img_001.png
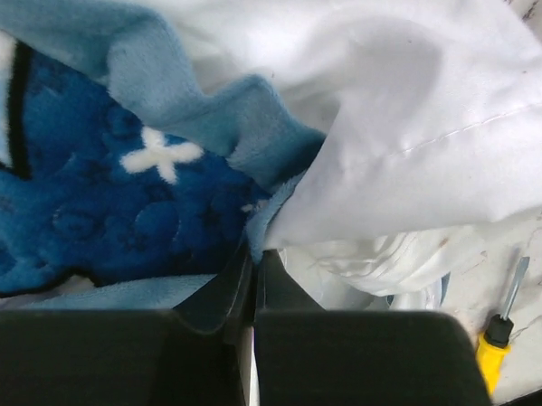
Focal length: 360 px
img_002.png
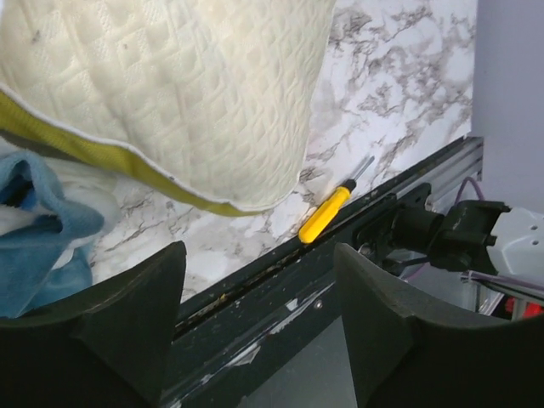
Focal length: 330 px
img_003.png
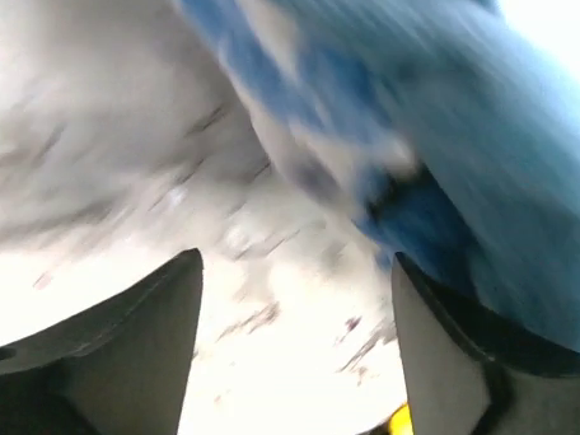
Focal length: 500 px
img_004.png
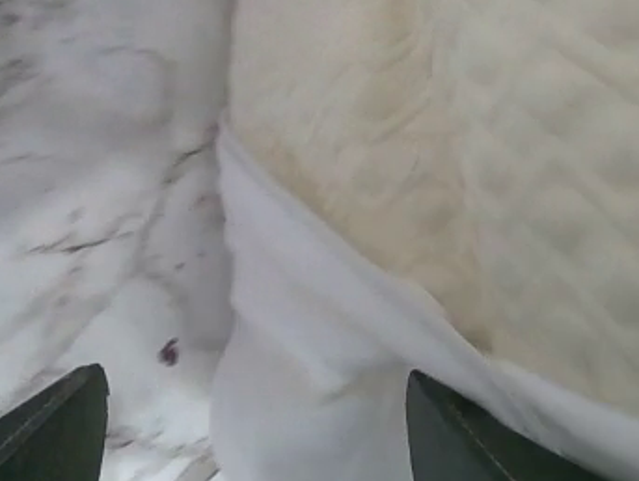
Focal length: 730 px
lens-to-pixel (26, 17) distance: 0.190 m
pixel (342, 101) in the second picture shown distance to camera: 0.381 m
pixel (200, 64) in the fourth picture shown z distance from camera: 0.229 m
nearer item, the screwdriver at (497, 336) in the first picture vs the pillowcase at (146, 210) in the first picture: the pillowcase
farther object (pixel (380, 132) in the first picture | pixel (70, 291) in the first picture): pixel (70, 291) in the first picture
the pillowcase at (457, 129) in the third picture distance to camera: 0.098 m
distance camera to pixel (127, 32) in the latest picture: 0.210 m
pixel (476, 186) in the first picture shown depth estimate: 0.106 m
